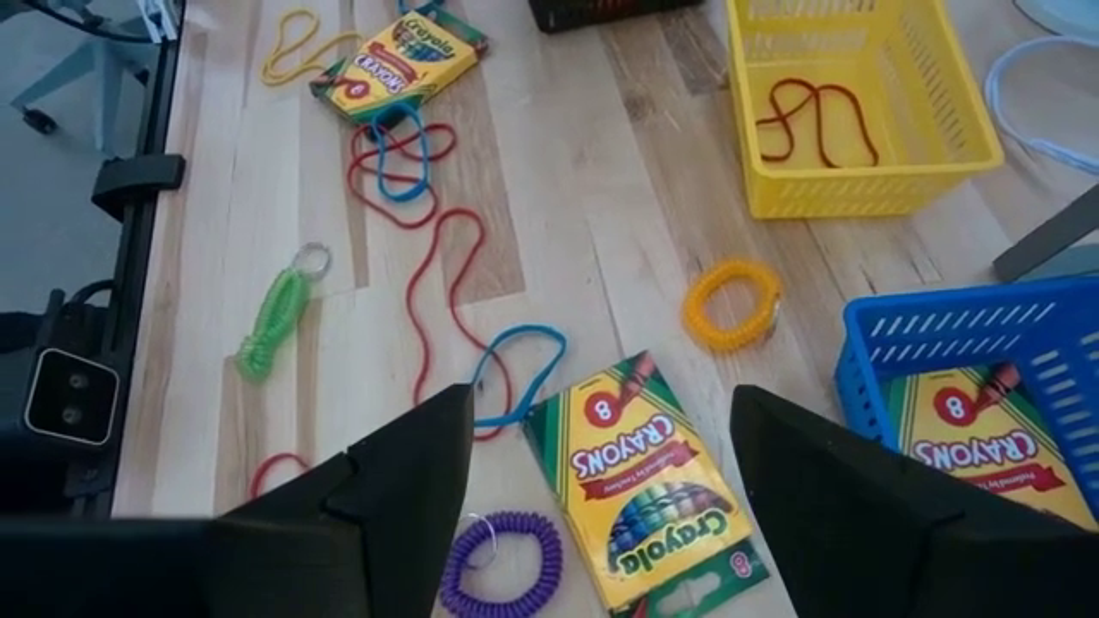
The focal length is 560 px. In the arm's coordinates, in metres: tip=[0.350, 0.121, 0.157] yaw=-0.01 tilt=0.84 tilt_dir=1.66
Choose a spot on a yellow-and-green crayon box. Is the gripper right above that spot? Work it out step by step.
Yellow-and-green crayon box: at (655, 514)
Where the gripper would land: (611, 515)
Offset right in the image: about 0.019 m
Offset up in the image: about 0.000 m
Image right, in the arm's axes = (cos(yaw), sin(yaw)) = (cos(-0.01), sin(-0.01)) = (1.000, -0.010)
Image up, in the arm's axes = (-sin(yaw), cos(yaw)) = (0.010, 1.000)
Move = offset right * image right + offset up * image up = 0.019 * (1.000, -0.010) + 0.000 * (0.010, 1.000) = (0.019, 0.000) m
Target = tip + move = (0.350, 0.121) + (0.019, 0.000) = (0.369, 0.121) m
Distance to move = sqrt(0.019^2 + 0.000^2) = 0.019 m
Lined up (within 0.02 m)? 0.019 < 0.02, so yes
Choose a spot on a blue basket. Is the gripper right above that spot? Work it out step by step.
Blue basket: at (1024, 323)
Where the gripper would land: (611, 515)
Offset right in the image: about 0.185 m
Offset up in the image: about 0.075 m
Image right, in the arm's axes = (cos(yaw), sin(yaw)) = (cos(-0.01), sin(-0.01)) = (1.000, -0.010)
Image up, in the arm's axes = (-sin(yaw), cos(yaw)) = (0.010, 1.000)
Move = offset right * image right + offset up * image up = 0.185 * (1.000, -0.010) + 0.075 * (0.010, 1.000) = (0.186, 0.073) m
Target = tip + move = (0.350, 0.121) + (0.186, 0.073) = (0.536, 0.194) m
Distance to move = sqrt(0.186^2 + 0.073^2) = 0.200 m
Lined up (within 0.02 m)? 0.200 >= 0.02, so no
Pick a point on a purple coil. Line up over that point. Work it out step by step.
Purple coil: at (512, 522)
Where the gripper would land: (611, 515)
Offset right in the image: about -0.046 m
Offset up in the image: about -0.002 m
Image right, in the arm's axes = (cos(yaw), sin(yaw)) = (cos(-0.01), sin(-0.01)) = (1.000, -0.010)
Image up, in the arm's axes = (-sin(yaw), cos(yaw)) = (0.010, 1.000)
Move = offset right * image right + offset up * image up = -0.046 * (1.000, -0.010) + (-0.002) * (0.010, 1.000) = (-0.046, -0.002) m
Target = tip + move = (0.350, 0.121) + (-0.046, -0.002) = (0.304, 0.119) m
Distance to move = sqrt((-0.046)^2 + (-0.002)^2) = 0.046 m
Already lined up (within 0.02 m)? 0.046 >= 0.02, so no
